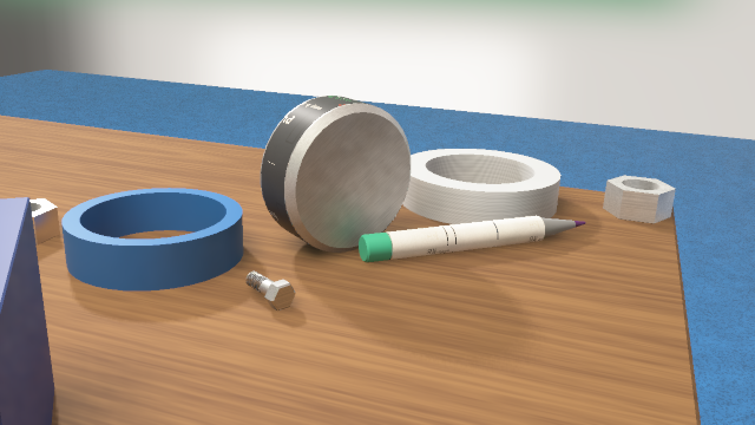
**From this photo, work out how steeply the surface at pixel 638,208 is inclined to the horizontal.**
around 90°

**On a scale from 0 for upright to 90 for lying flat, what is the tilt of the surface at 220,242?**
around 0°

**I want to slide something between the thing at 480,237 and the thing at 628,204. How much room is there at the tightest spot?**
around 1.8 inches

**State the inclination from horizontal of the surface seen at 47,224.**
around 90°

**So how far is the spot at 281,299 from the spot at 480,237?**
around 5.2 inches

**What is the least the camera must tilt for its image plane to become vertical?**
around 19°

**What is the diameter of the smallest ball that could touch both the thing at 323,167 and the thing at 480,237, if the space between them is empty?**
around 0.2 inches

